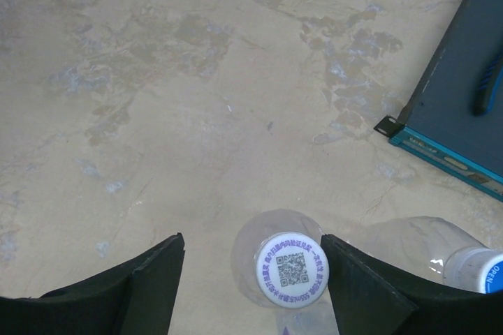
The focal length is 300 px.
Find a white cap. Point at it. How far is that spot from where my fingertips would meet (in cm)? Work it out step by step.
Where the fingertips would meet: at (251, 245), depth: about 14.6 cm
White cap: at (291, 262), depth: about 11.9 cm
Ahead = object depth - fingertip depth = 11.9 - 14.6 = -2.7 cm
Right of the fingertips: about 1.6 cm
Down from the fingertips: about 0.0 cm
Distance = sqrt(ahead^2 + right^2 + down^2) = sqrt((-2.7)^2 + 1.6^2 + 0.0^2) = 3.1 cm
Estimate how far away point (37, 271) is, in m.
0.33
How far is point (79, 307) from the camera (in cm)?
6.0
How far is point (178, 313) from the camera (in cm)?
31.7
